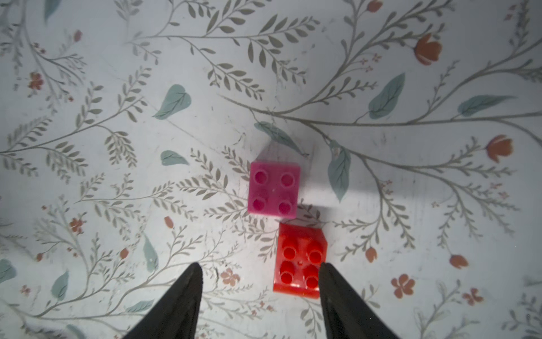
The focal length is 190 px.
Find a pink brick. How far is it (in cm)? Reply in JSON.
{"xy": [273, 186], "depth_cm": 12.0}
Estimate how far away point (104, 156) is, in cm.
15.3
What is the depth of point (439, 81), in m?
0.120
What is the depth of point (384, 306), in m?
0.140
